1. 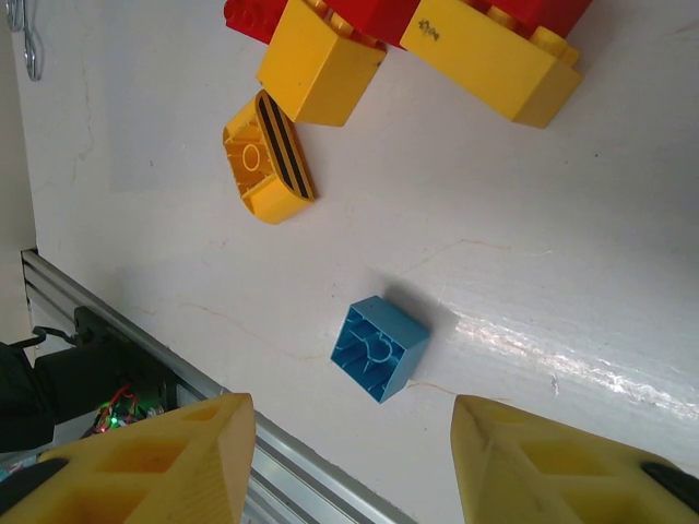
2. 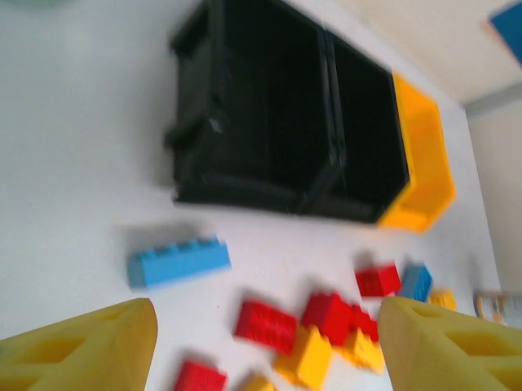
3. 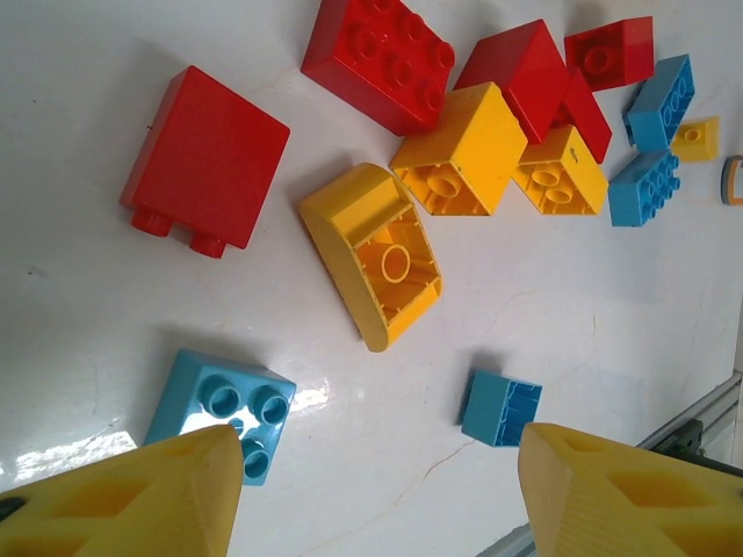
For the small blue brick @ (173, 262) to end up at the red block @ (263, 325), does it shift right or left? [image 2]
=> right
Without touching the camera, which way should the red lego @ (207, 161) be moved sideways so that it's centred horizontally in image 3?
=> right
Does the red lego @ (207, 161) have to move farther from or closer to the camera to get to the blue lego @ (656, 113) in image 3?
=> farther
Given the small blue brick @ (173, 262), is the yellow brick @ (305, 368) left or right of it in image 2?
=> right
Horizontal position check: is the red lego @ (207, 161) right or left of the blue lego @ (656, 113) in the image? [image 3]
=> left
